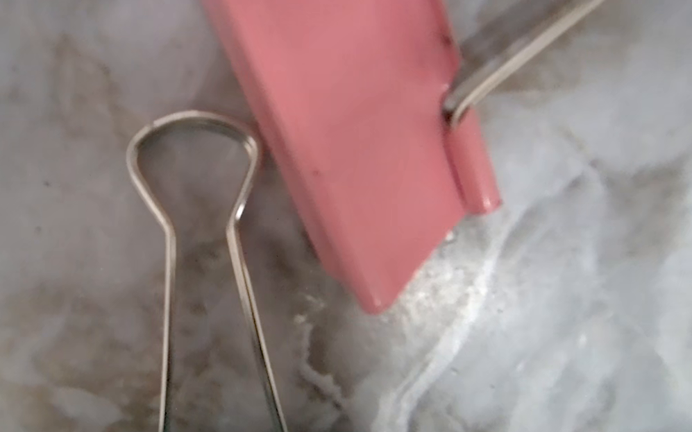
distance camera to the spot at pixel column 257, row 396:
8.1 cm
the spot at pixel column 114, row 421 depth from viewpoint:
7.7 cm
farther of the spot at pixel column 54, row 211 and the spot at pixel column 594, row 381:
the spot at pixel column 594, row 381
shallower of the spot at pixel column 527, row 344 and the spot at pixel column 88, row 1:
the spot at pixel column 88, row 1
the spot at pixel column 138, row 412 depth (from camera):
7.8 cm
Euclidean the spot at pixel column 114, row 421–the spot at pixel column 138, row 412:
0.5 cm
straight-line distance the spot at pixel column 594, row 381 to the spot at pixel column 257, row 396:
5.9 cm
